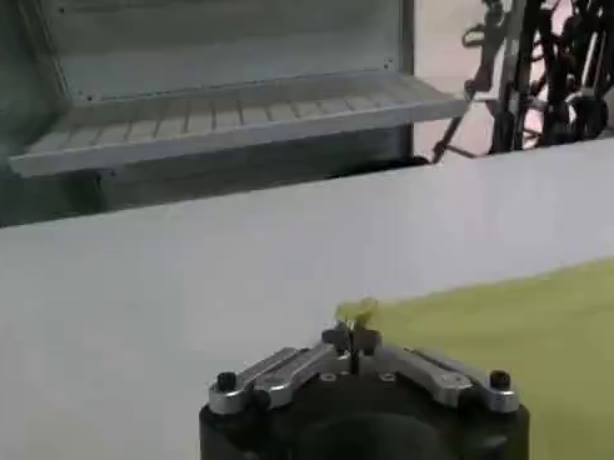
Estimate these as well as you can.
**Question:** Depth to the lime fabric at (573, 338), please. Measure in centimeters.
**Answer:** About 21.7 cm from the camera.

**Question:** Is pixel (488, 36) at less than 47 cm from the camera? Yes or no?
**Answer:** No

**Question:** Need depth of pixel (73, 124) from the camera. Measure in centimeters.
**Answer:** 92.9 cm.

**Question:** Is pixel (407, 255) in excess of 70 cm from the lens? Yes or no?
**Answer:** No

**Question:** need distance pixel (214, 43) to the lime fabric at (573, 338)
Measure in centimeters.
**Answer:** approx 106.9 cm

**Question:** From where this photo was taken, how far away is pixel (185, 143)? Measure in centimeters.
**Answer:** Roughly 81.4 cm.

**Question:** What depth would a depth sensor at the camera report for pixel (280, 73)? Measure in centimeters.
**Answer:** Roughly 113.0 cm.

